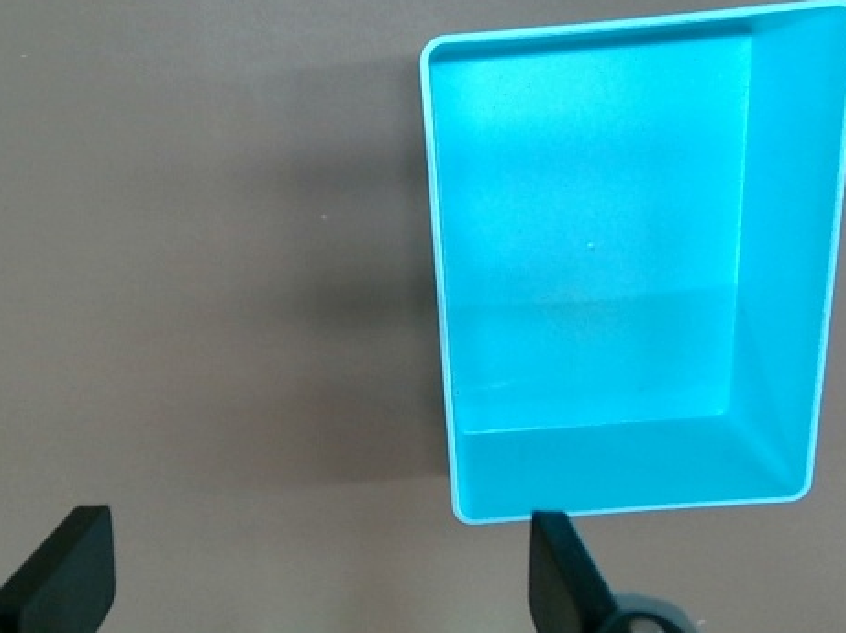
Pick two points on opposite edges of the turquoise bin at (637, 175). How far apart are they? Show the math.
Physical span ~ 25.7 cm
Edge pixels: (437, 277), (836, 247)
Span in the image = sqrt((836 - 437)**2 + (277 - 247)**2) = 400 px
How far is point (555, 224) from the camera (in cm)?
52.2
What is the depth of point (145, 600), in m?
0.635
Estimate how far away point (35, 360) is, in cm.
56.6
